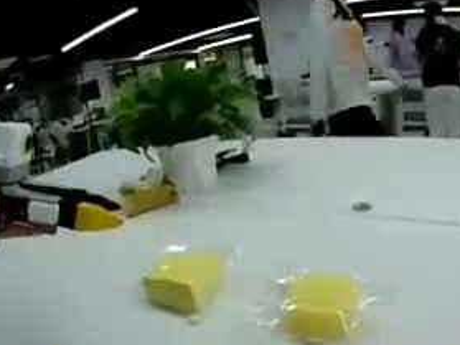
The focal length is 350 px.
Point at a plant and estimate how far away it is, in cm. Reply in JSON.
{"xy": [175, 106], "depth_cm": 77.9}
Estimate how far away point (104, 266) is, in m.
0.58
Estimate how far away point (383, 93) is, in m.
2.88
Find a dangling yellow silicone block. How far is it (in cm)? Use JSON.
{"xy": [182, 283], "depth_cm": 41.3}
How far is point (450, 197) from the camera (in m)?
0.56
